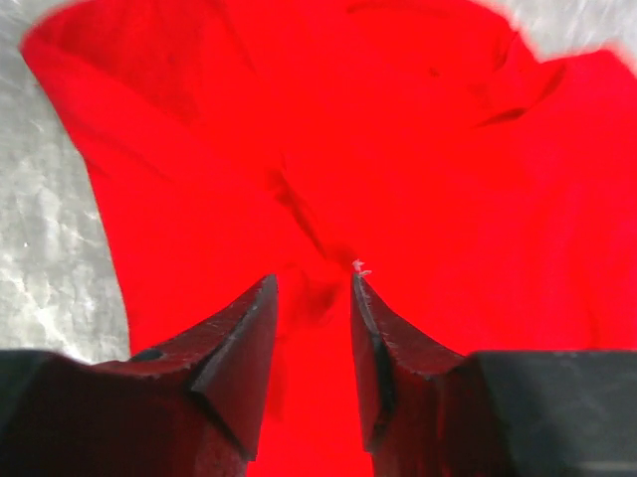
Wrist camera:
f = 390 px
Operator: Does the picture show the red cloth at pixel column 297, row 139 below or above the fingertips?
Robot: above
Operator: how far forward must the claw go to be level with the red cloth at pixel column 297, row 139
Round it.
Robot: 0.11 m
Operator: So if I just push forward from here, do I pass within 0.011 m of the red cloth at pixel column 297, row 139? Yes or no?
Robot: no
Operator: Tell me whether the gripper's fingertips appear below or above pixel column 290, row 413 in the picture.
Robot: above
